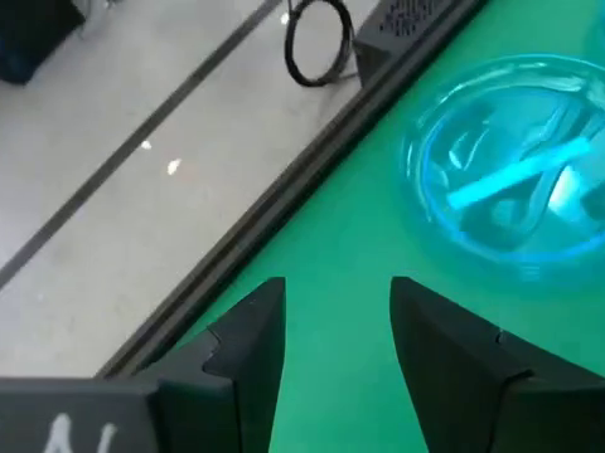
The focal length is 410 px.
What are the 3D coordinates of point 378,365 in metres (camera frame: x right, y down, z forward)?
(0.045, 0.083, 0.241)

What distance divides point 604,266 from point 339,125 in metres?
0.18

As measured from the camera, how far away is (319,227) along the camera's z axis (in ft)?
0.93

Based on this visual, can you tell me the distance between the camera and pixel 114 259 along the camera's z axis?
4.567ft

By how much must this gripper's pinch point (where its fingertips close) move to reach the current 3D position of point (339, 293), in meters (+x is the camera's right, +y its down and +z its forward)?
(0.014, 0.023, 0.154)

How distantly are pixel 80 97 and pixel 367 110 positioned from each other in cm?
186.9

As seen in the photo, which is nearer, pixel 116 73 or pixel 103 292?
pixel 103 292

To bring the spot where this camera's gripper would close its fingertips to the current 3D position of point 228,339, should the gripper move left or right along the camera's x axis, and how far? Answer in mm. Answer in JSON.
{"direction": "left", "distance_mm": 22}

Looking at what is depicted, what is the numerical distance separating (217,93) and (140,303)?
822 mm

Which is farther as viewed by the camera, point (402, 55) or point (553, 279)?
point (402, 55)

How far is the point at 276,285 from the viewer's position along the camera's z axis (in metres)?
0.10

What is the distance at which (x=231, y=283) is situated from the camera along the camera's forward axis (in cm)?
28.4

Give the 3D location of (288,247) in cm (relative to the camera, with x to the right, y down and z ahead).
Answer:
(-1.0, 1.5, 28.4)

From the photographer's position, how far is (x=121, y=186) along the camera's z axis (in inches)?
59.48

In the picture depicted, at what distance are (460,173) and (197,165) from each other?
128.0 centimetres

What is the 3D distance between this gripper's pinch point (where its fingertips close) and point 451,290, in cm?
16.0

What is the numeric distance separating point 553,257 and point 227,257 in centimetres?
20.1

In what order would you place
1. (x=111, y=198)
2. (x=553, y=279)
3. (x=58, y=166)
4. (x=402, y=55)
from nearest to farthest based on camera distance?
1. (x=553, y=279)
2. (x=402, y=55)
3. (x=111, y=198)
4. (x=58, y=166)

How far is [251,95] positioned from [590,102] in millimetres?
1359

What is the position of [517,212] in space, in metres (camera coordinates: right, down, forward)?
(0.133, -0.009, 0.252)

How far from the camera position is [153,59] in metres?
1.75

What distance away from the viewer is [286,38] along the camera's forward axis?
1.18 meters

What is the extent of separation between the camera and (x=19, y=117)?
1.85m

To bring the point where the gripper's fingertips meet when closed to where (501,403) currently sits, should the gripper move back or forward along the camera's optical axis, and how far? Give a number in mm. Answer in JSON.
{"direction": "back", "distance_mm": 51}

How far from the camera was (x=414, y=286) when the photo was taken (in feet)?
0.33

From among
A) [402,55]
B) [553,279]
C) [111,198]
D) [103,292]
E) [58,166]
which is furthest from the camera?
[58,166]

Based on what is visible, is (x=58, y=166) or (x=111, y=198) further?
(x=58, y=166)
